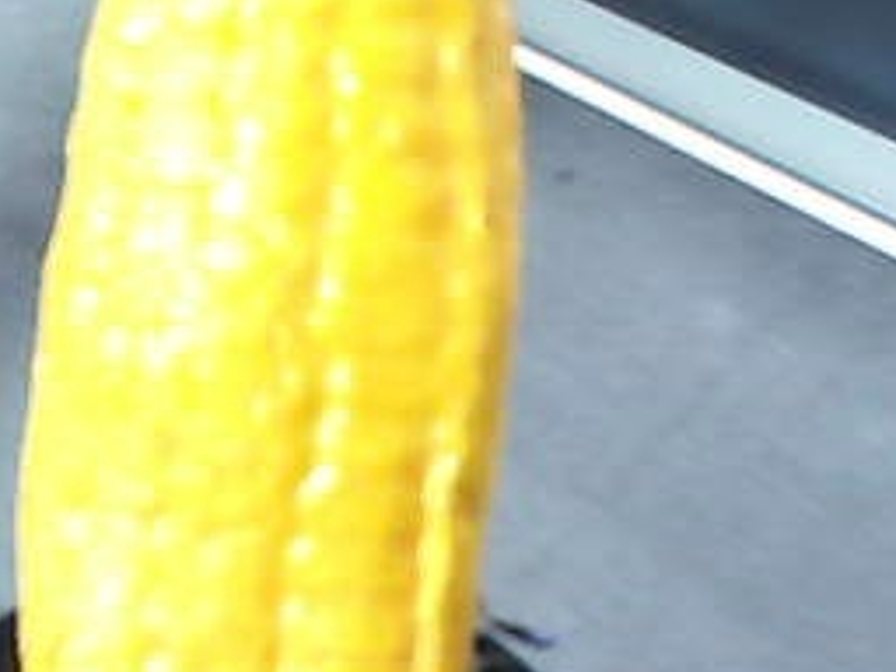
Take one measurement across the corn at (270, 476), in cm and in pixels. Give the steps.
True size ≈ 3.2 cm
Edge pixels: (21, 463), (492, 488)
Size in pixels = √((492 - 21)² + (488 - 463)²) = 472 px
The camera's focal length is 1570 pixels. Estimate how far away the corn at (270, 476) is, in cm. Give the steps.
Depth = focal length × true size / size in pixels = 1570 × 3.2 / 472 = 10.6 cm
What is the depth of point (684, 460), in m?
0.405
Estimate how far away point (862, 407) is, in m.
0.397
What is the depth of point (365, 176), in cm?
10.1
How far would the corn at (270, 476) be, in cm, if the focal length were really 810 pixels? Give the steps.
Depth = focal length × true size / size in pixels = 810 × 3.2 / 472 = 5.5 cm
